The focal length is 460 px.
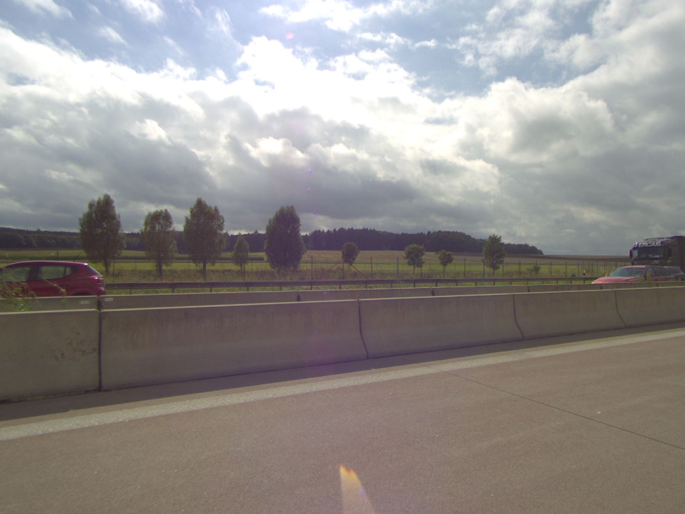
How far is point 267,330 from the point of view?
5.94 m

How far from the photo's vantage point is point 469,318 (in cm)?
810

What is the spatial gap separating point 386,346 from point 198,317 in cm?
284

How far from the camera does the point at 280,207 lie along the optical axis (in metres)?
78.5

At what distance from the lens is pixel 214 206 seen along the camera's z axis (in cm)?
7150

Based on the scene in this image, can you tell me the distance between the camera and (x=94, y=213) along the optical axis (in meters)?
61.7

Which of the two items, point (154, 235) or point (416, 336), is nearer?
point (416, 336)

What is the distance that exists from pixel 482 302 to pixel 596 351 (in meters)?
1.86

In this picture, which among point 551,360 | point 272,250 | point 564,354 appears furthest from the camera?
point 272,250

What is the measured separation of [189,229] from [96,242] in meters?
13.1

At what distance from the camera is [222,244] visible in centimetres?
7145

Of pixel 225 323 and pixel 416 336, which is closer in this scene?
pixel 225 323

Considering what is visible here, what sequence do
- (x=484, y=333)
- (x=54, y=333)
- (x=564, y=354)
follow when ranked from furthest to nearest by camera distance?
1. (x=484, y=333)
2. (x=564, y=354)
3. (x=54, y=333)

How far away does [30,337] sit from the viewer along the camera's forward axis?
4514 millimetres

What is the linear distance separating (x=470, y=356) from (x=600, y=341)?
3.00 metres

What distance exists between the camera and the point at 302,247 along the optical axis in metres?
78.4

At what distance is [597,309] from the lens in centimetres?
1024

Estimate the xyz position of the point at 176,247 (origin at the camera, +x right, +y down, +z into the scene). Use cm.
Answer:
(-2534, -140, 6836)

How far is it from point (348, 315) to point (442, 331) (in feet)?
6.17

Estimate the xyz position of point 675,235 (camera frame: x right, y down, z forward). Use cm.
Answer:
(2715, -168, 3881)

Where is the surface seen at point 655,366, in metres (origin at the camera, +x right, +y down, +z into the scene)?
(4.27, 1.44, 6.48)

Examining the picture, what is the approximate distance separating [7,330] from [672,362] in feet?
27.5
